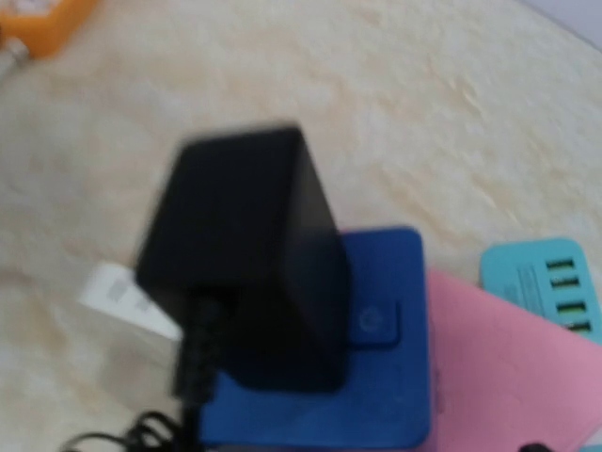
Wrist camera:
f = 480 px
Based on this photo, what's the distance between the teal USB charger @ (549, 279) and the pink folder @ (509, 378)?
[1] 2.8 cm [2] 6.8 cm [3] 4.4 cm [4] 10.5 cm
[2]

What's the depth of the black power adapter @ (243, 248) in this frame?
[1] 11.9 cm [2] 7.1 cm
[2]

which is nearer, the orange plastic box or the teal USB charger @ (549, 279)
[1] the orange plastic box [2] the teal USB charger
[2]

